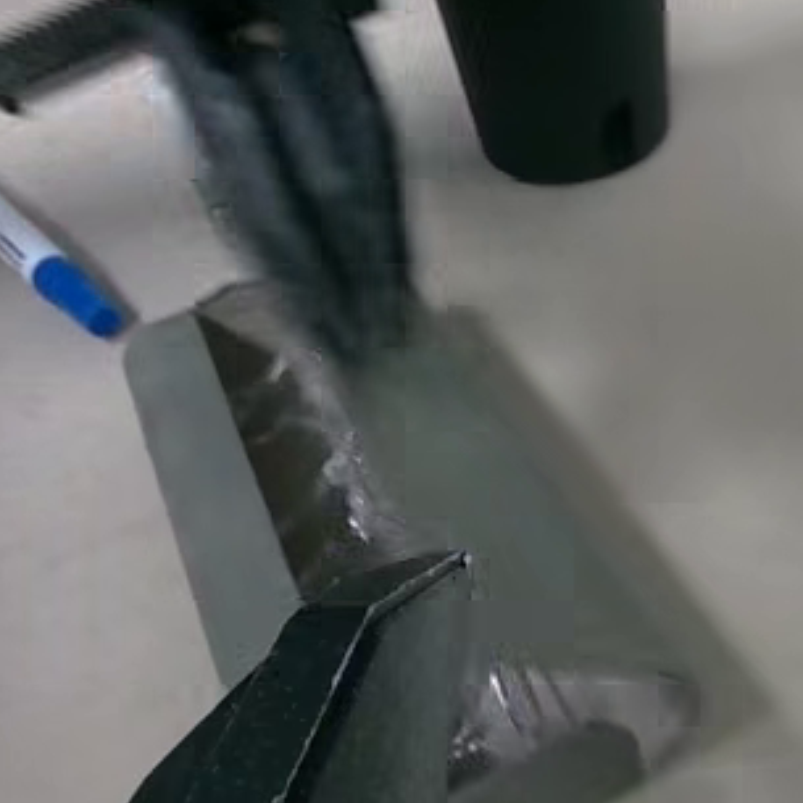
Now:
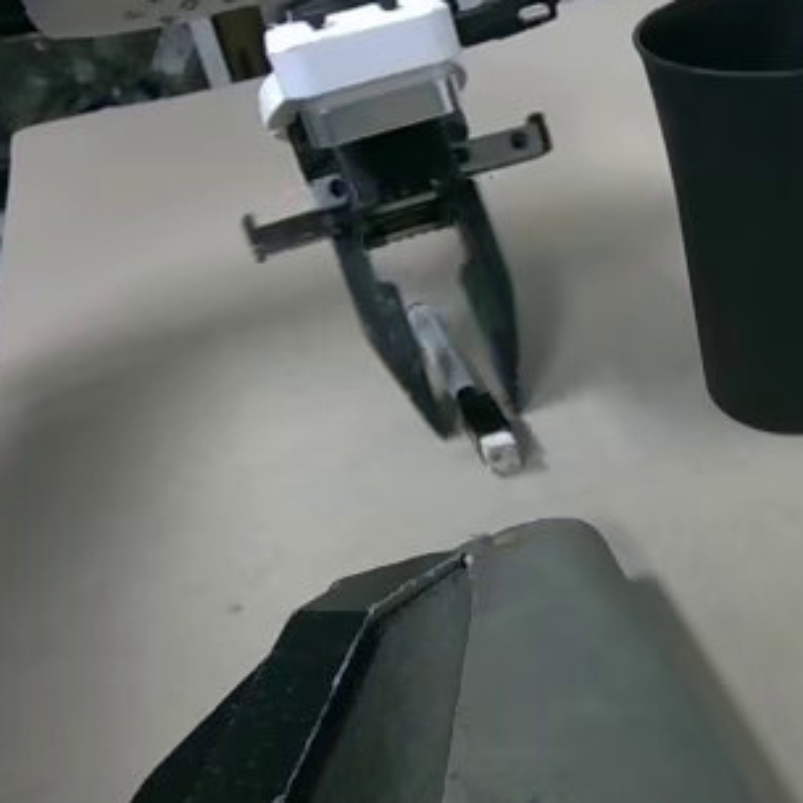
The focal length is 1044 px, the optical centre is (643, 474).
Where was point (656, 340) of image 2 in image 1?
[439, 108]
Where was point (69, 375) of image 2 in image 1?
out of view
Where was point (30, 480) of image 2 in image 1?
out of view
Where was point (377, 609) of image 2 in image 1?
on the gripper
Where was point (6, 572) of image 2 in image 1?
out of view
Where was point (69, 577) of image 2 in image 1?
out of view
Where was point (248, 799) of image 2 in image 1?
on the gripper
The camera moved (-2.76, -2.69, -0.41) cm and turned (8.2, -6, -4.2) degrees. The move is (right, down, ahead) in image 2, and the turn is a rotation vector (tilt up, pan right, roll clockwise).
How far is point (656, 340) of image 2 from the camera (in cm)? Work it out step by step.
Same point in image 1: (439, 108)
Lens distortion: small
With the camera's turn undone = (439, 108) rotated by (-8.2, 6, 4.2) degrees = (577, 263)
Shift in x = 577 - 656 = -79 px
Pixels from centre = 577 - 643 = -66 px
Depth = (focal length * move right - pixels from centre * move ahead) / shift = (1044 * (-2.76) - (-66) * (-0.41)) / (-79) = (-2881.44 - 27.06) / (-79) = -2908.5 / (-79) = 36.8 cm
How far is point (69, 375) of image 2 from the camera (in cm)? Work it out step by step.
Same point in image 1: out of view, so can't triangulate
Estimated depth: about 39.6 cm
